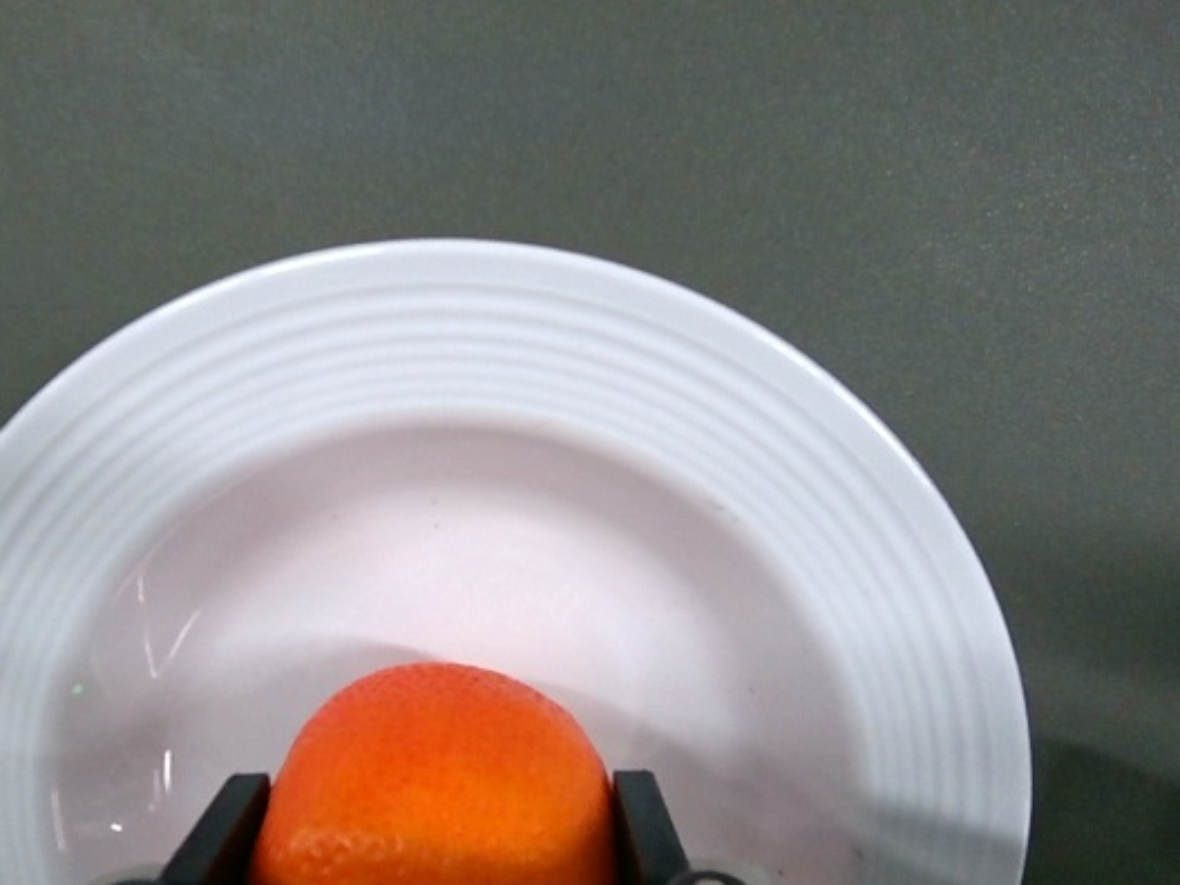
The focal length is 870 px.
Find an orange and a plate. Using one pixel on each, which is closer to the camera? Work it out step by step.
Orange: at (434, 870), depth ≈ 12.3 cm
Plate: at (539, 465), depth ≈ 17.1 cm
Comparison: 12.3 < 17.1
Closer to the camera: orange
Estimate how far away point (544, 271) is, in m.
0.153
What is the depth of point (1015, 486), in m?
0.183
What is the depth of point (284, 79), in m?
0.170
